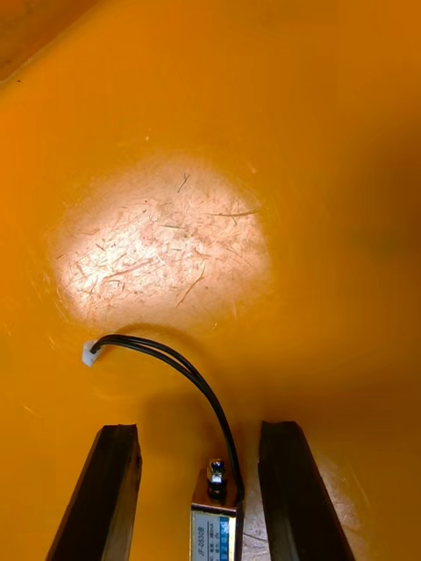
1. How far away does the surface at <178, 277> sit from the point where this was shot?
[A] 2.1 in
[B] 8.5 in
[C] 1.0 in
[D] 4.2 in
D
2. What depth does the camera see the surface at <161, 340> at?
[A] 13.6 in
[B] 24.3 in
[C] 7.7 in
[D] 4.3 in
D
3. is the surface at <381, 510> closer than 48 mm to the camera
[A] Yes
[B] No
B
